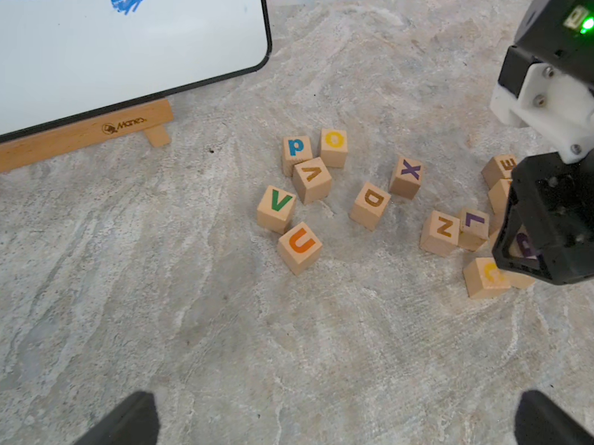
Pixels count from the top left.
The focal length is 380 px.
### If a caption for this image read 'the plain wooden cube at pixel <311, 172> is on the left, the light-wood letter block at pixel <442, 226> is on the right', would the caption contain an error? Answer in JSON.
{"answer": "no"}

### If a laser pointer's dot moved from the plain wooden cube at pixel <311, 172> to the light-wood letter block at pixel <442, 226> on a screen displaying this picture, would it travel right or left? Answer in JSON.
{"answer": "right"}

